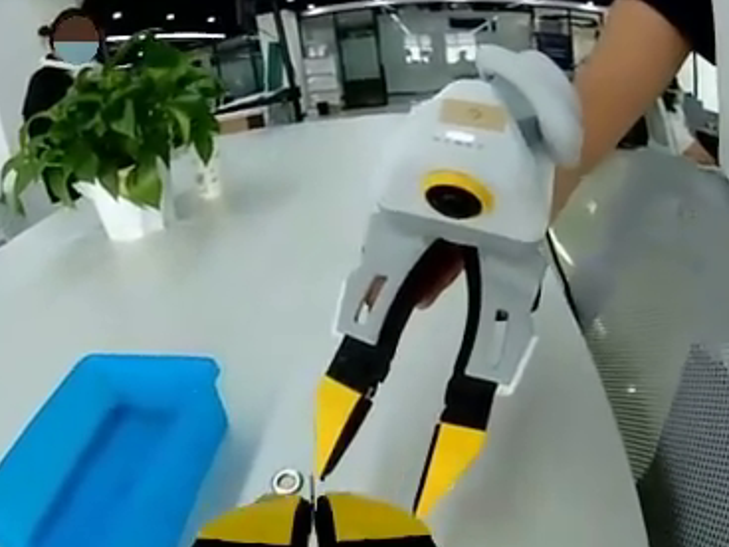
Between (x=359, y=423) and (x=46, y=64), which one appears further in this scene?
(x=46, y=64)

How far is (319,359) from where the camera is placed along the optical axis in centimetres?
32.5

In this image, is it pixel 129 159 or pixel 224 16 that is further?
pixel 224 16

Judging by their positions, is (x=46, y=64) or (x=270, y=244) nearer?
(x=270, y=244)

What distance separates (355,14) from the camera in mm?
5219

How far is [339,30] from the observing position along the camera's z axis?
5.36m

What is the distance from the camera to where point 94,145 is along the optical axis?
492 mm

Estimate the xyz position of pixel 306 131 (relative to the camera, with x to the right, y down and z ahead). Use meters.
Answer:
(-0.203, -0.522, 1.466)

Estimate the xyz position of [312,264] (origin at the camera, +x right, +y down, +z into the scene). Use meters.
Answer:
(-0.060, -0.010, 0.477)

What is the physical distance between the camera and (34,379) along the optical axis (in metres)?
0.31

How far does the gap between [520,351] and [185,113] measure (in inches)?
22.10

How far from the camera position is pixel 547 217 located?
0.16 m

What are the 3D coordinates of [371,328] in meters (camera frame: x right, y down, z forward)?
(0.003, 0.025, 0.193)

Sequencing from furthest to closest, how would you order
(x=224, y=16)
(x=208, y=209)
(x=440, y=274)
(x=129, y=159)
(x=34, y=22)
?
(x=224, y=16), (x=34, y=22), (x=208, y=209), (x=129, y=159), (x=440, y=274)

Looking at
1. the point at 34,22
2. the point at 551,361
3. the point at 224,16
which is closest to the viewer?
the point at 551,361

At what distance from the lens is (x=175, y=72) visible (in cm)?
54.0

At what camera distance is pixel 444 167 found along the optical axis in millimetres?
143

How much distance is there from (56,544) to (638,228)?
49.4 cm

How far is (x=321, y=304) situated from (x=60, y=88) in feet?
4.55

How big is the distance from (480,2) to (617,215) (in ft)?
20.44

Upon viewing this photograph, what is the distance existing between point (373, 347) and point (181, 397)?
15.7 cm

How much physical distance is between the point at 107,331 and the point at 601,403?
464 millimetres

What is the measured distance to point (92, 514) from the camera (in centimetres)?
18.9
